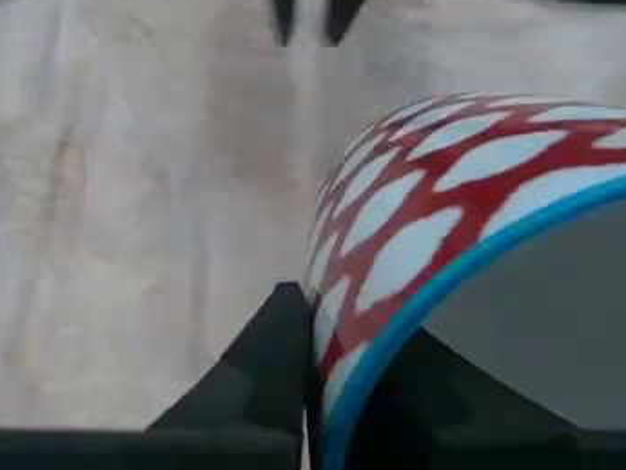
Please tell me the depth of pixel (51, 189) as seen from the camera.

~0.282 meters.

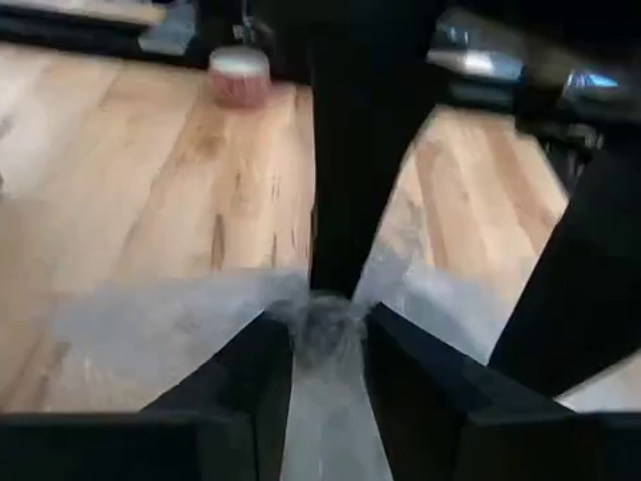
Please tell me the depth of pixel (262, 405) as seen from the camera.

~0.060 meters.

